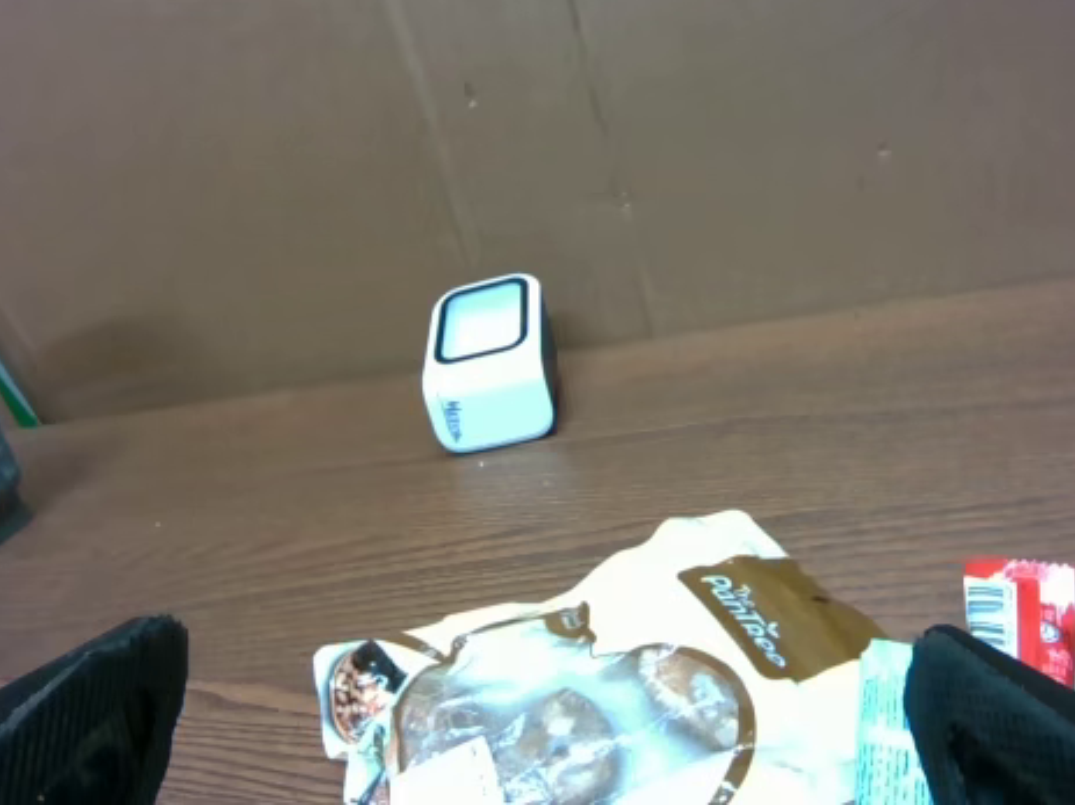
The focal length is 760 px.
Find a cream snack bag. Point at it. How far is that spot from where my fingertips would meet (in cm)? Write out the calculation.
Where the fingertips would meet: at (549, 660), depth ≈ 9.5 cm
Cream snack bag: at (646, 690), depth ≈ 28.9 cm
Forward = object depth - fingertip depth = 28.9 - 9.5 = 19.4 cm
Right of the fingertips ≈ 3.7 cm
Down from the fingertips ≈ 8.3 cm
Straight-line distance = sqrt(forward^2 + right^2 + down^2) = sqrt(19.4^2 + 3.7^2 + 8.3^2) = 21.4 cm
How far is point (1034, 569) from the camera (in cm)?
25.1
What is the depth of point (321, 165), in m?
0.666
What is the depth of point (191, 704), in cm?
39.1
